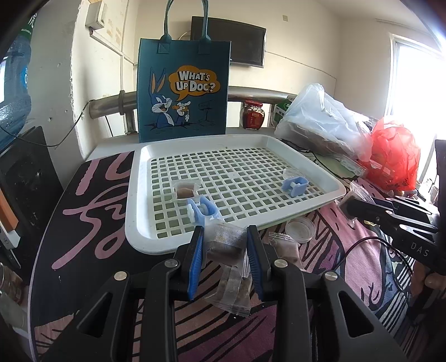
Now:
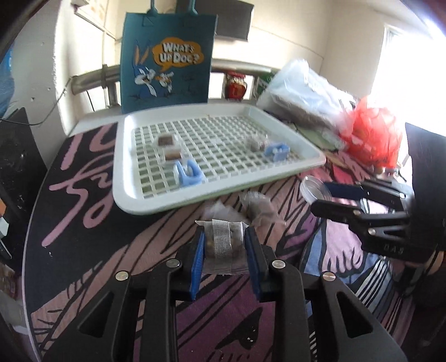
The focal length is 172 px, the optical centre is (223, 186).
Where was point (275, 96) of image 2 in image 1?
[292, 124]
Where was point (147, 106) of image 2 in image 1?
[164, 136]
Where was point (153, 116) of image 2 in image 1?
[170, 148]
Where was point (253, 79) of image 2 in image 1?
[270, 107]
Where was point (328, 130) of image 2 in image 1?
[346, 157]
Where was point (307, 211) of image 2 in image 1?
[326, 248]
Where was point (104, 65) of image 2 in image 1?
[121, 91]
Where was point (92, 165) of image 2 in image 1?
[107, 194]
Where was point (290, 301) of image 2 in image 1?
on the gripper
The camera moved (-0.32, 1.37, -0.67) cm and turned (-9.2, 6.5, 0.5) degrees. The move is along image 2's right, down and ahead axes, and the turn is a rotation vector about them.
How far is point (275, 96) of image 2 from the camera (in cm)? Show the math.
Match in image 1: (292, 124)
Lens distortion: too large to triangulate
Estimated depth: about 45.5 cm
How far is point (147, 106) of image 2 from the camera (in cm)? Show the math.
Match in image 1: (164, 136)
Lens distortion: too large to triangulate
Estimated depth: about 40.4 cm
